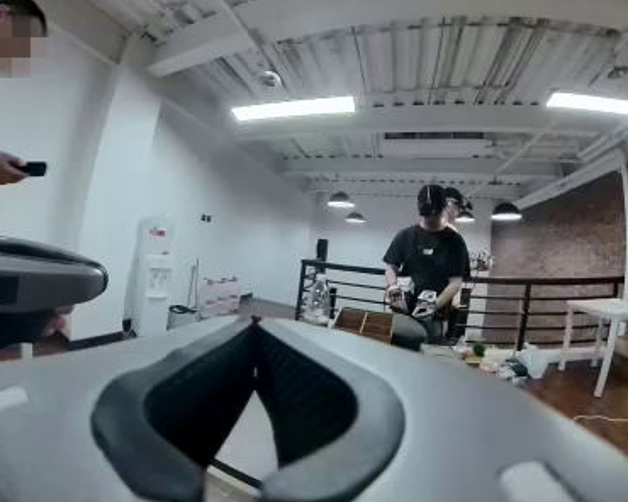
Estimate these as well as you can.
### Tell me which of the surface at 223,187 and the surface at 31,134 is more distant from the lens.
The surface at 223,187 is the farther one.

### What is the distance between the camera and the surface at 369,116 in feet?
Around 9.7 feet.

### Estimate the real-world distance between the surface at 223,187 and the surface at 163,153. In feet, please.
It's about 3.9 feet.

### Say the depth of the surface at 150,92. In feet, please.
Roughly 5.7 feet.

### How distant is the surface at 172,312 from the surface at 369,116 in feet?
The distance is about 10.8 feet.

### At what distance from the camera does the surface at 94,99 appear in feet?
Maybe 4.6 feet.

